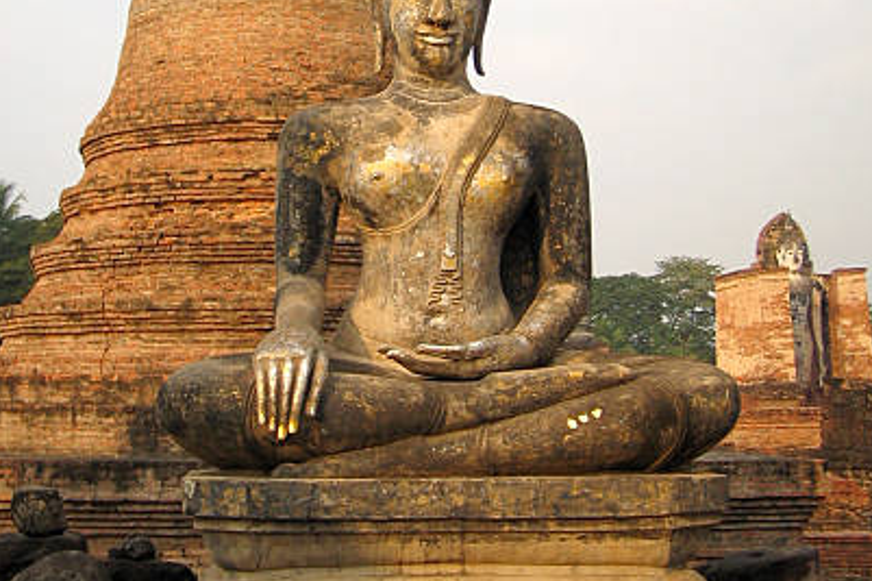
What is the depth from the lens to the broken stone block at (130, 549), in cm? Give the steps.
Opposite edges: (108, 550), (157, 550)
Real span parallel to the image plane ≈ 24.2 cm
Apparent span = 157 - 108 = 49 px
Focal length ≈ 1330 px
Depth = focal length * real span / apparent span = 1330 * 24.2 / 49 = 656.9 cm
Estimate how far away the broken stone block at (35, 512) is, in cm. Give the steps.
Opposite edges: (10, 512), (64, 512)
Real span parallel to the image plane ≈ 28.2 cm
Apparent span = 64 - 10 = 54 px
Depth = focal length * real span / apparent span = 1330 * 28.2 / 54 = 694.6 cm
